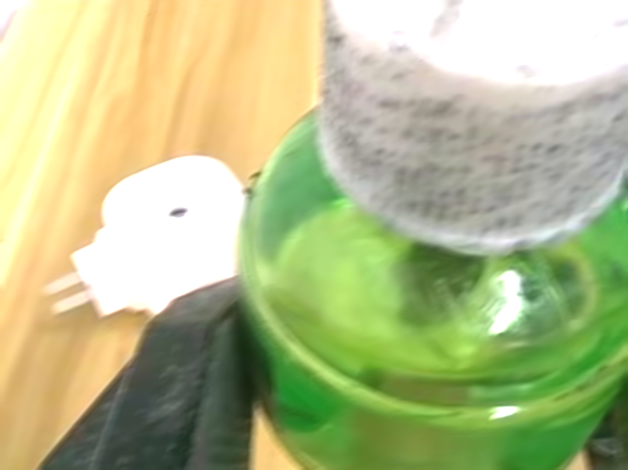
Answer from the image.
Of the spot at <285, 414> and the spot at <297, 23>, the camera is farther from the spot at <297, 23>.
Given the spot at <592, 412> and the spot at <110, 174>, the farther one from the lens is the spot at <110, 174>.
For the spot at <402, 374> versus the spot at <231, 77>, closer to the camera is the spot at <402, 374>.
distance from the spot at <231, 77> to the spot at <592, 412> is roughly forty-one centimetres
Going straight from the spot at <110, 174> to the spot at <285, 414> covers thirty-four centimetres.
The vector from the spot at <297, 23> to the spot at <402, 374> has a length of forty-five centimetres.
